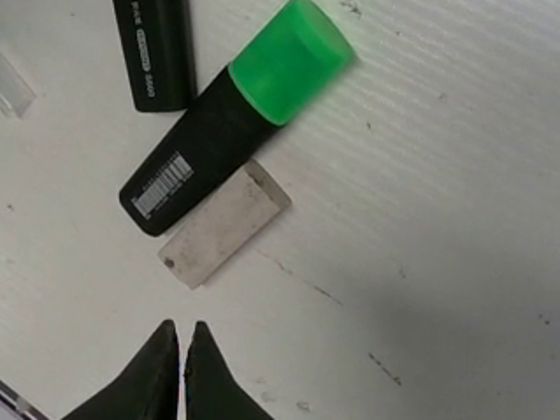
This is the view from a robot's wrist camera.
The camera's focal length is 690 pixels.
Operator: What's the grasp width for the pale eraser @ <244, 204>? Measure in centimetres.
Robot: 2.1cm.
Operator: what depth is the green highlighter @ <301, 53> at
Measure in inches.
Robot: 8.2in.
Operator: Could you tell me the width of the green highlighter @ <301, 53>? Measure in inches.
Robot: 1.0in.
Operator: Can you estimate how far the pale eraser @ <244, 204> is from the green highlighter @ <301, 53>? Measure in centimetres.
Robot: 5.7cm.
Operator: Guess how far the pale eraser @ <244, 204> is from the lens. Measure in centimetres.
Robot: 24.4cm.
